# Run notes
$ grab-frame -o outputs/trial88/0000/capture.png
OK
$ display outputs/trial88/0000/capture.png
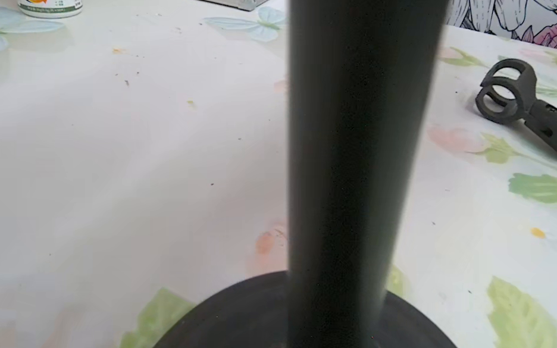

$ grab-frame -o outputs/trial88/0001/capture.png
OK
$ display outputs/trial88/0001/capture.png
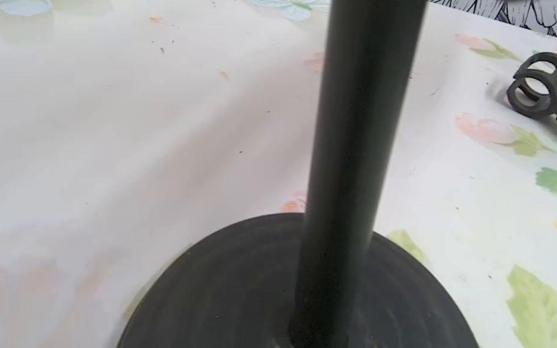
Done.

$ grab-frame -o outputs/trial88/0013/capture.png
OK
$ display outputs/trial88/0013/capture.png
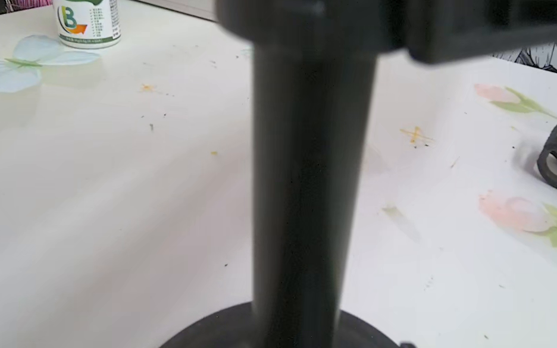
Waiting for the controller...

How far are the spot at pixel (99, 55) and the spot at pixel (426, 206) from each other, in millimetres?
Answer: 304 millimetres
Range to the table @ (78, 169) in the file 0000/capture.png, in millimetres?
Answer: 222 millimetres
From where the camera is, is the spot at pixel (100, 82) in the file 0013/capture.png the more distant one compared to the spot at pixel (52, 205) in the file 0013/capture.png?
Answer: yes
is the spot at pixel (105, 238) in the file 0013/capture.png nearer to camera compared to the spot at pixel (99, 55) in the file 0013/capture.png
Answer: yes
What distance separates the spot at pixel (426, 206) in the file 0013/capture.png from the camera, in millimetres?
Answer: 231 millimetres
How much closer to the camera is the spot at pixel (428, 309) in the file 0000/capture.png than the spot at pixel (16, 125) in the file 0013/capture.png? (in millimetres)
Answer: 114 millimetres
